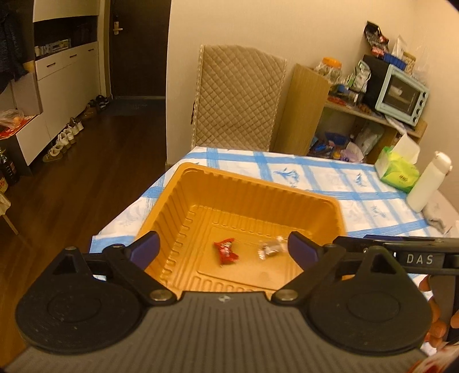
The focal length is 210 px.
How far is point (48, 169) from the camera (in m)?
1.40
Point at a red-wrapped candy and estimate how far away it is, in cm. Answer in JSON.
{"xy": [226, 251], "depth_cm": 28.1}
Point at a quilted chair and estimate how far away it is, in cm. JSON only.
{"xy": [238, 97], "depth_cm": 100.0}
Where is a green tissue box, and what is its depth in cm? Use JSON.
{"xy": [398, 169], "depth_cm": 46.7}
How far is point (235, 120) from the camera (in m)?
1.07
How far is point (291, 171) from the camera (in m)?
0.48
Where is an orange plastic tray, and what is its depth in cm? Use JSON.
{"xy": [246, 183], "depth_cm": 33.5}
